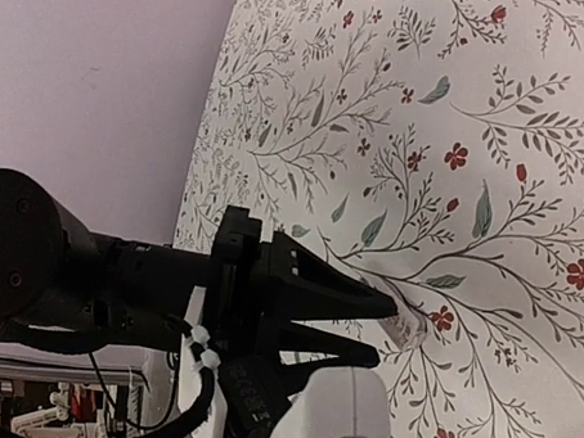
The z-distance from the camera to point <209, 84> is 76.7 cm.
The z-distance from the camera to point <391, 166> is 29.7 cm.
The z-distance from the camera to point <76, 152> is 70.3 cm.
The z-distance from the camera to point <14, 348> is 74.2 cm.
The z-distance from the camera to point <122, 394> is 95.8 cm.
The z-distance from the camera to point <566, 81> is 18.4 cm.
